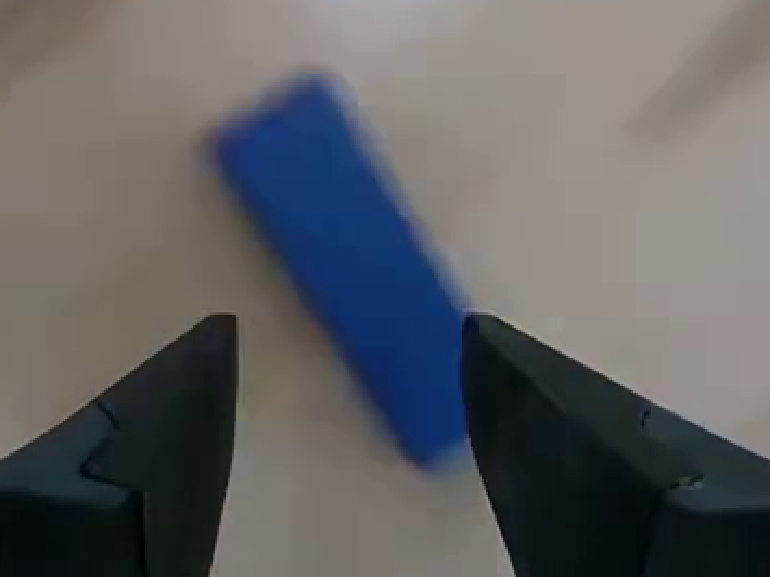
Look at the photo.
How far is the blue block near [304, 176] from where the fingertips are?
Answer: Close to 1.3 inches.
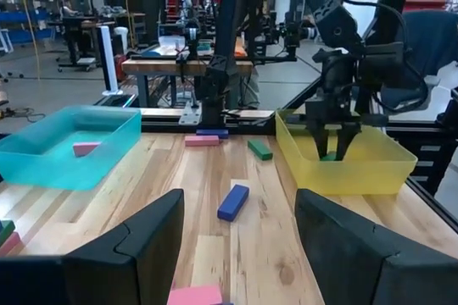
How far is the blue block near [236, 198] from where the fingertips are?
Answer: Close to 12.5 inches.
